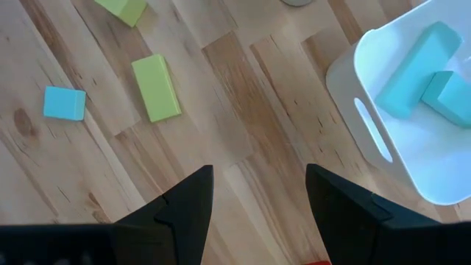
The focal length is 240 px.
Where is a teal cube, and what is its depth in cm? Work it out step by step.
Position in the image: (63, 104)
Edges: (62, 118), (66, 88)
Span in pixels = √((66 - 62)² + (118 - 88)²) = 30 px
True span ≈ 3.0 cm
Distance from the camera = focal length · true span / span in pixels = 240 · 3.0 / 30 = 24.0 cm
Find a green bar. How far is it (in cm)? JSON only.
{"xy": [156, 87], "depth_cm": 23.0}
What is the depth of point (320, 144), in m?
0.252
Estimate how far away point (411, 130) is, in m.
0.247
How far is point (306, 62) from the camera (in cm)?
24.5
